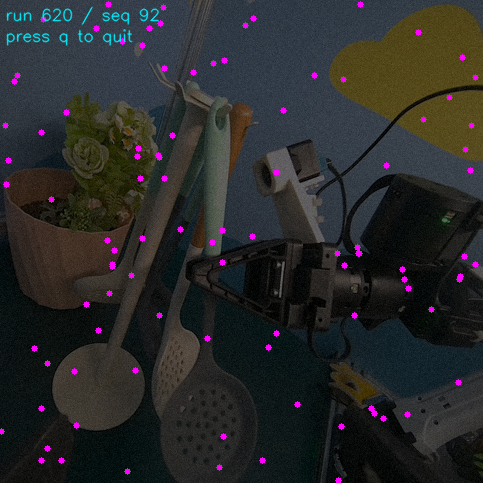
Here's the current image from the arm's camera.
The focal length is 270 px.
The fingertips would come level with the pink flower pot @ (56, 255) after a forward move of 30.5 cm.
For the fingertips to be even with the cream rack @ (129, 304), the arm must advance 21.1 cm.
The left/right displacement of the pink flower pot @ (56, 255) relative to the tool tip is 22.1 cm to the left.
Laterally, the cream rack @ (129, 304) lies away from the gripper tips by 9.0 cm to the left.
